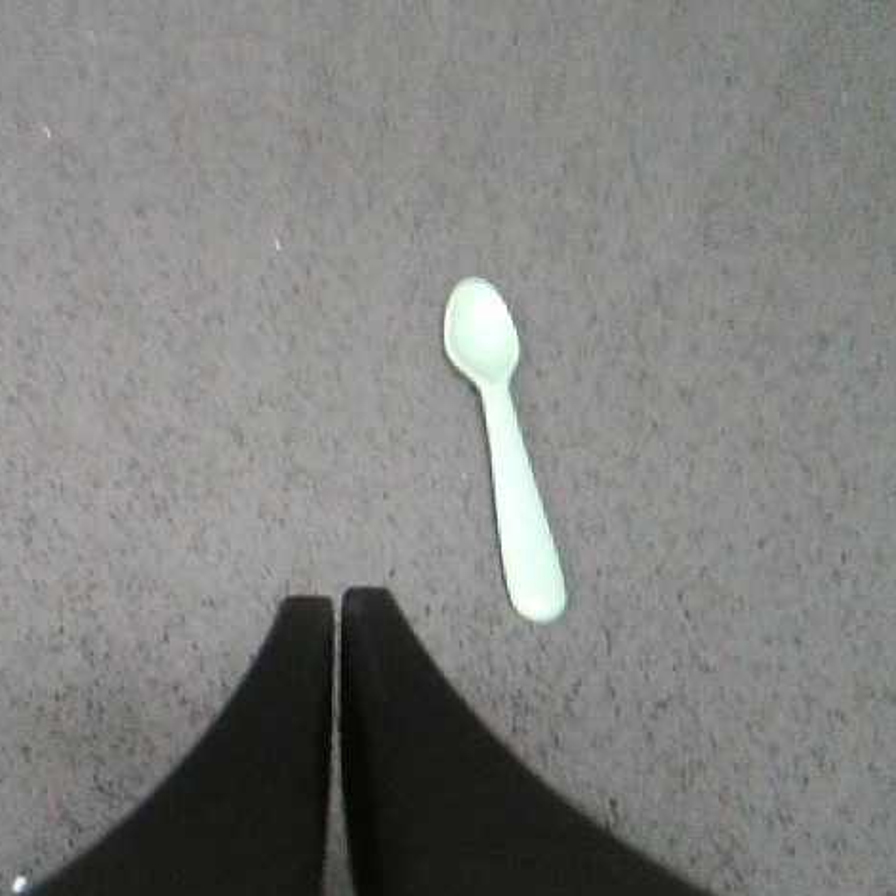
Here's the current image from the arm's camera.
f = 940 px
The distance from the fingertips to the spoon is 30.8 centimeters.
